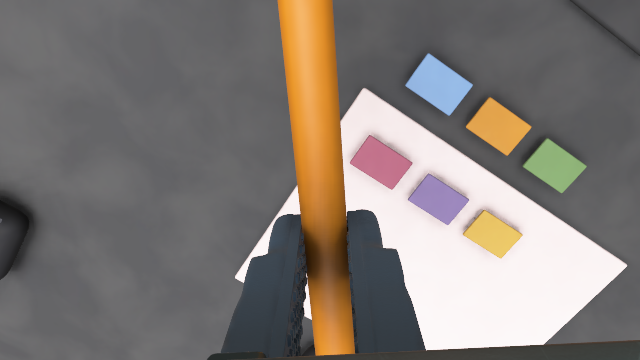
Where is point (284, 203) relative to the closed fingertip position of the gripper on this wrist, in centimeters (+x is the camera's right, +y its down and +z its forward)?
(-2.6, -0.5, 12.4)

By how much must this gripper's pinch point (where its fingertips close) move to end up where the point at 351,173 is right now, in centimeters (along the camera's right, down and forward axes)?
(1.8, -2.5, 11.4)

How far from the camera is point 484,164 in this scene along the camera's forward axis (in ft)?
0.90

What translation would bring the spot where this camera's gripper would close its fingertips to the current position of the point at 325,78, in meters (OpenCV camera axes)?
(-0.001, -0.050, -0.036)

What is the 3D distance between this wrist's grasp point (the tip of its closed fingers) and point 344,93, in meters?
0.12

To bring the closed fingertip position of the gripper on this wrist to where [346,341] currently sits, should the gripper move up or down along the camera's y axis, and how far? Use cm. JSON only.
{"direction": "down", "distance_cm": 3.9}

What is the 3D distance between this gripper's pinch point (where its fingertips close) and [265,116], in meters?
0.13

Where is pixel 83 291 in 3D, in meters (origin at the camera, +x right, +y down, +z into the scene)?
(-0.173, 0.082, 0.318)

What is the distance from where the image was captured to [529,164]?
0.874 feet

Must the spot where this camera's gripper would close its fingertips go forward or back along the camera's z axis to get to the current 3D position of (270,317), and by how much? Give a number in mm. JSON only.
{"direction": "back", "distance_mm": 59}

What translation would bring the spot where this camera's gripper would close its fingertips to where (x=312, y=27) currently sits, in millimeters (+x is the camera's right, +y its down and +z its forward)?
(-5, -63, -42)

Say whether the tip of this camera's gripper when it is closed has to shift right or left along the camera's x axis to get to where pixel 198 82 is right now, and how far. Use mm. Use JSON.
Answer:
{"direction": "left", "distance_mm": 76}

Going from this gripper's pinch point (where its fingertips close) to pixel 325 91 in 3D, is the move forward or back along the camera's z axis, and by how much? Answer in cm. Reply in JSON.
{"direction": "back", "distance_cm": 3.5}

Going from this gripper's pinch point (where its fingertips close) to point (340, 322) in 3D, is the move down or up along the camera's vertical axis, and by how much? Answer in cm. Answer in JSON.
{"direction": "down", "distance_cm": 3.1}

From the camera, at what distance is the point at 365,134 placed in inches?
10.53

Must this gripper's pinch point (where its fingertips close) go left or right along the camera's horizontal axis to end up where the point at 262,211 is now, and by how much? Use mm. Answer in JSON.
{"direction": "left", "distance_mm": 41}

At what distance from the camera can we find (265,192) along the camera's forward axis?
0.29 m

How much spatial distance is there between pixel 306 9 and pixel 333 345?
115 millimetres
